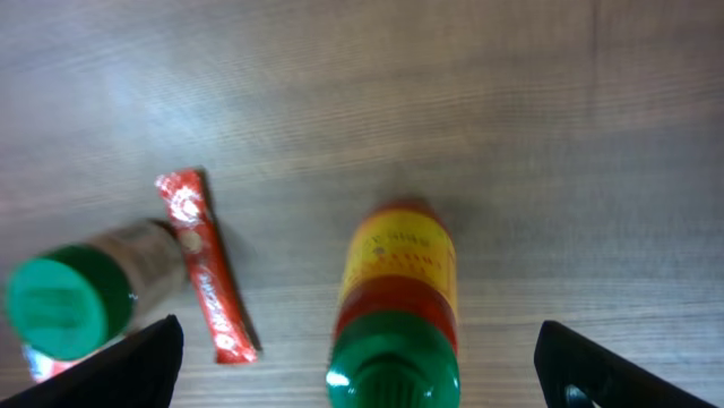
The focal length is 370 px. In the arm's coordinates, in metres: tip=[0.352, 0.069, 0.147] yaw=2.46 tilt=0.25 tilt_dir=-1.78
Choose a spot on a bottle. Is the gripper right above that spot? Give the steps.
Bottle: pixel (398, 297)
Going straight down, the gripper lands at: (368, 289)
Offset right in the picture ≈ 0.010 m
Offset up in the picture ≈ -0.002 m
Picture right, in the arm's axes = (cos(yaw), sin(yaw)) = (cos(2.46), sin(2.46)) = (-0.777, 0.630)
Picture up, in the arm's axes = (-sin(yaw), cos(yaw)) = (-0.630, -0.777)
Move = offset right × picture right + offset up × picture up = 0.010 × (-0.777, 0.630) + (-0.002) × (-0.630, -0.777) = (-0.007, 0.008) m
New position = tip + move = (0.352, 0.069) + (-0.007, 0.008) = (0.345, 0.077) m
Distance to move = √((-0.007)² + 0.008²) = 0.011 m
Lined up (within 0.02 m)? 0.011 < 0.02, so yes
